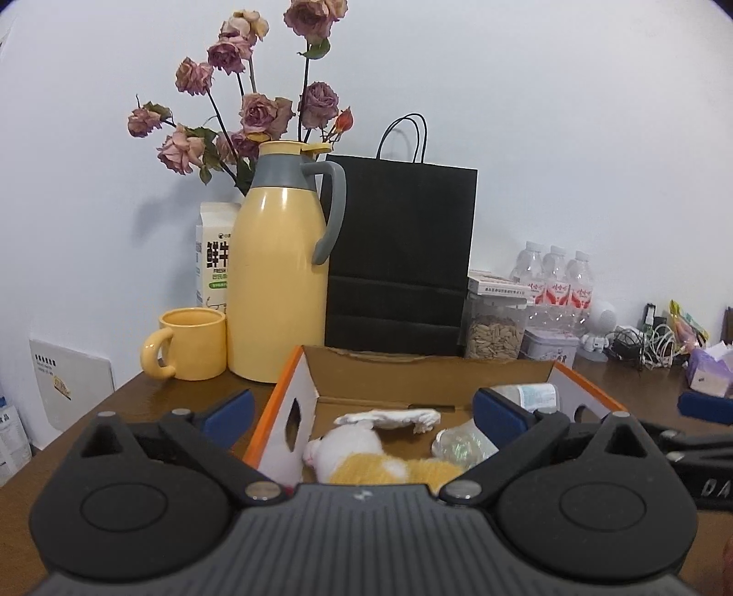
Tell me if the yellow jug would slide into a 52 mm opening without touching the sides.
no
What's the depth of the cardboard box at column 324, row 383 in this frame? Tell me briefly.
I'd say 394 mm.
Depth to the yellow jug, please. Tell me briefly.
I'd estimate 399 mm.
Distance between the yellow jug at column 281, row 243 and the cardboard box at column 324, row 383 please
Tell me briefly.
They're about 175 mm apart.
